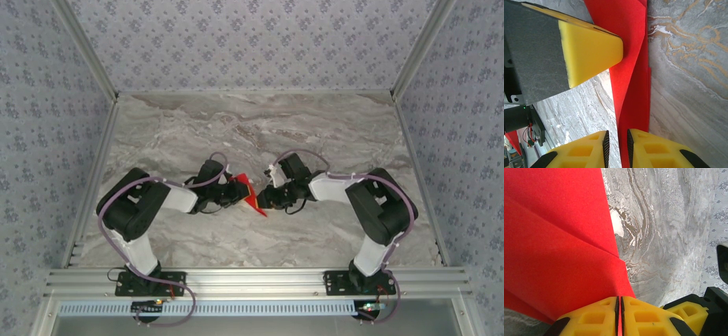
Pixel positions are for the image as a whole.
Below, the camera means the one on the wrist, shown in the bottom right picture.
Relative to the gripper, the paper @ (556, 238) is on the left.
